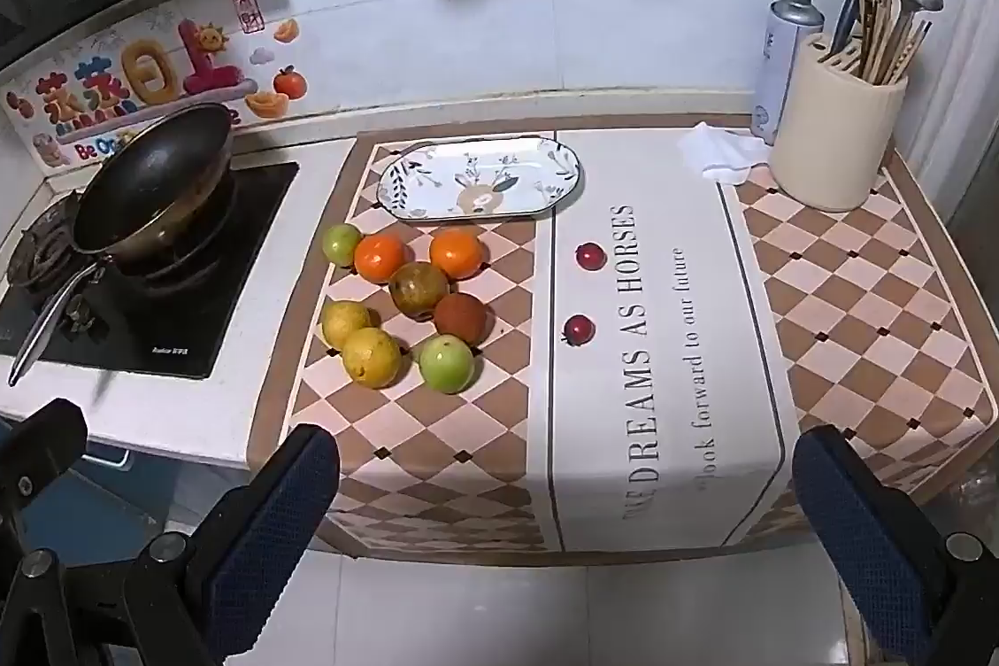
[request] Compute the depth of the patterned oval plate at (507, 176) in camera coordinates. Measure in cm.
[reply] roughly 73.8 centimeters
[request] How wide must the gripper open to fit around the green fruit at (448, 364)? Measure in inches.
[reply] roughly 2.1 inches
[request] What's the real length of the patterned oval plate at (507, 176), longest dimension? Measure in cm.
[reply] roughly 27.9 centimeters
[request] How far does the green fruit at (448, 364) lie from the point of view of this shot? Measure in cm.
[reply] roughly 51.0 centimeters
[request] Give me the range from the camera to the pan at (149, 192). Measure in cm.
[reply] roughly 68.2 centimeters
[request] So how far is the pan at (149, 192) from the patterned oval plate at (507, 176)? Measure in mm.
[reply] roughly 592 millimeters
